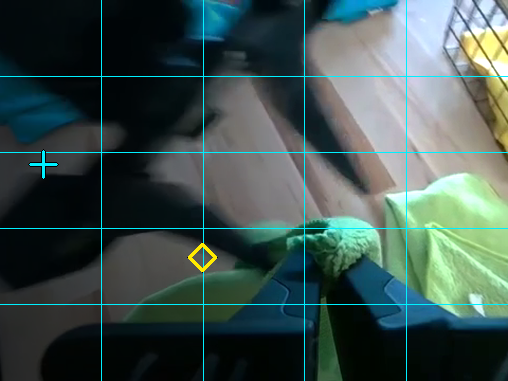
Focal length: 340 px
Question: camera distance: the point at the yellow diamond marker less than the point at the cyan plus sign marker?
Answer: Yes

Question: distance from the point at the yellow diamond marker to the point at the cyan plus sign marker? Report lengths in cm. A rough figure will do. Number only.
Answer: 21

